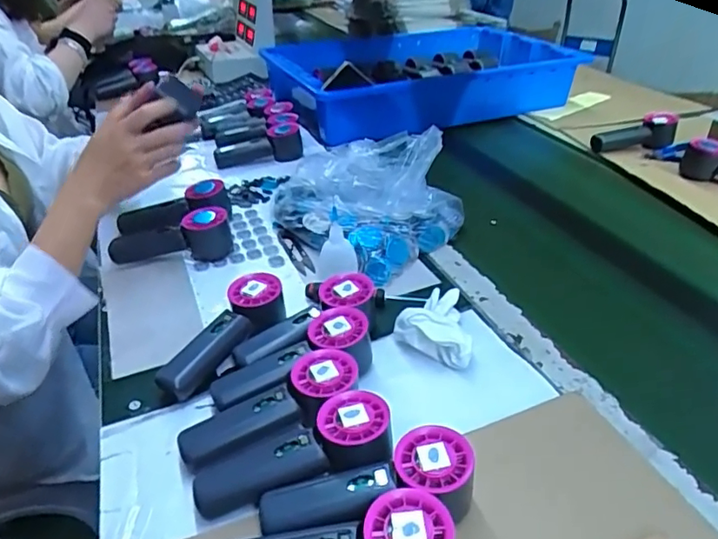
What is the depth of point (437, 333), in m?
0.548
